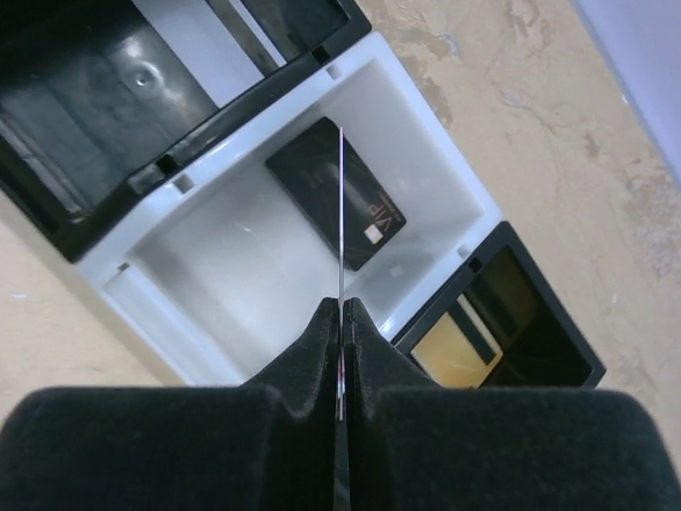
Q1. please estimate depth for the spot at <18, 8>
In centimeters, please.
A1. 21.7 cm

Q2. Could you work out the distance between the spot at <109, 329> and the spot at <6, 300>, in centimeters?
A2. 4.9 cm

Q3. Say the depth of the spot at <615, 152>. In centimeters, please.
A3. 40.7 cm

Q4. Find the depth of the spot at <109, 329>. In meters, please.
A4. 0.243 m

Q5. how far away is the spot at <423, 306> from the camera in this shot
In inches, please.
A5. 9.0 in

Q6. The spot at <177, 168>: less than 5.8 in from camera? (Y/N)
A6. N

